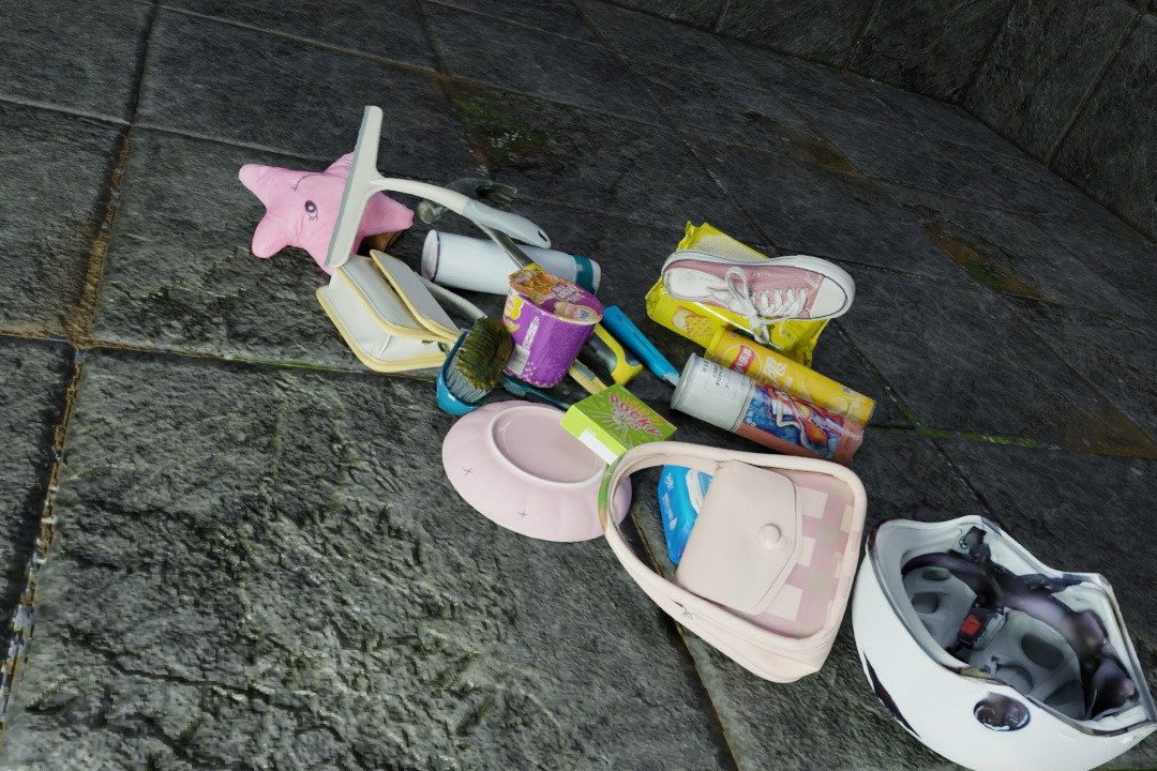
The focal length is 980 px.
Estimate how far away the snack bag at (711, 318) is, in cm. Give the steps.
Edges: (657, 279), (811, 364)
Real size across the line of sight ≈ 23.5 cm
Size in the image = √((811 − 657)² + (364 − 279)²) = 176 px
Depth = focal length × real size / size in the image = 980 × 23.5 / 176 = 130.9 cm
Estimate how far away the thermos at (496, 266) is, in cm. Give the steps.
Edges: (421, 255), (599, 284)
Real size across the line of sight ≈ 22.6 cm
Size in the image = √((599 − 421)² + (284 − 255)²) = 180 px
Depth = focal length × real size / size in the image = 980 × 22.6 / 180 = 123.0 cm
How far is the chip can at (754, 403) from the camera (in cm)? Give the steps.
Edges: (680, 377), (857, 451)
Real size across the line of sight ≈ 22.2 cm
Size in the image = √((857 − 680)² + (451 − 377)²) = 192 px
Depth = focal length × real size / size in the image = 980 × 22.2 / 192 = 113.3 cm
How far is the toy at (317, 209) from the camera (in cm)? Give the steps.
Edges: (258, 223), (413, 223)
Real size across the line of sight ≈ 18.3 cm
Size in the image = 413 − 258 = 155 px
Depth = focal length × real size / size in the image = 980 × 18.3 / 155 = 115.7 cm
